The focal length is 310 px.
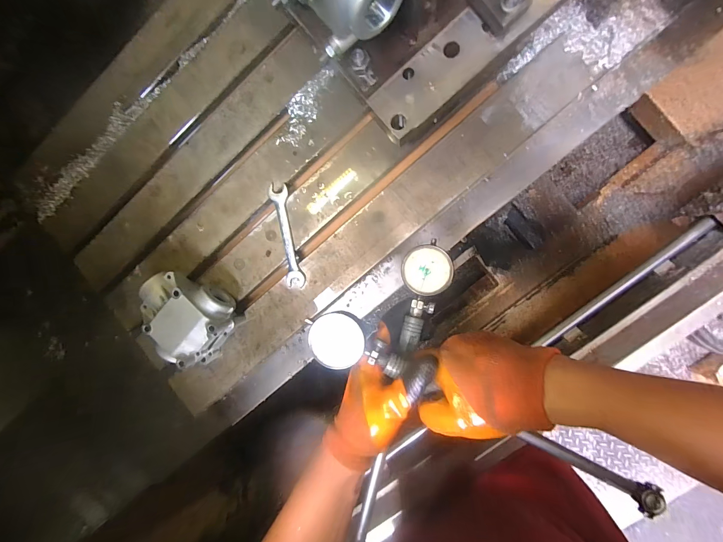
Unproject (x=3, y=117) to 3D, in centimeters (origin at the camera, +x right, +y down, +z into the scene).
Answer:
(-137.0, -58.8, 119.8)

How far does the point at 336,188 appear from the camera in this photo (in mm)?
528

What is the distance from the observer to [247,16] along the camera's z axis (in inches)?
20.96

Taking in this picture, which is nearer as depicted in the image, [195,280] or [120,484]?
[195,280]

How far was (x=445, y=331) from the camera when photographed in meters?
1.03

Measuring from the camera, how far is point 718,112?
0.88 m

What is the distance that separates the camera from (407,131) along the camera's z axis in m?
0.39

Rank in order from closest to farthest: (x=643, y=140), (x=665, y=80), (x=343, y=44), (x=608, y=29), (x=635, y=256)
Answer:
(x=343, y=44) < (x=608, y=29) < (x=635, y=256) < (x=665, y=80) < (x=643, y=140)

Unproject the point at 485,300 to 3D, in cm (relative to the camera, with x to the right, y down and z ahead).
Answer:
(39.9, 9.5, 100.5)

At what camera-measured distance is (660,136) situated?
0.97m

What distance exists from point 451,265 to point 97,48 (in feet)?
4.76

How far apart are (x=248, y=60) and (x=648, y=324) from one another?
2.715 feet

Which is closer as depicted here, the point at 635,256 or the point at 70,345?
the point at 70,345

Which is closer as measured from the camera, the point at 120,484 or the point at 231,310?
the point at 231,310

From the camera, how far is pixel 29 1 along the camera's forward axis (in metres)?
0.91

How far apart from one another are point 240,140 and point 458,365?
0.51 meters

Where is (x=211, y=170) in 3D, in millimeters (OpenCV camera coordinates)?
(-267, -179, 558)

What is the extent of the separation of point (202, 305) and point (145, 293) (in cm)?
10.5

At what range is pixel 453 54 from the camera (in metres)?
0.38

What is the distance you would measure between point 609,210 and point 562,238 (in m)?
0.15

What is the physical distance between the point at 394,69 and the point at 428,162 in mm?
156

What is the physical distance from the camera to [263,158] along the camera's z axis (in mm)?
541

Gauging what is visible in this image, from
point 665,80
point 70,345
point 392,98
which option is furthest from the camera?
point 665,80
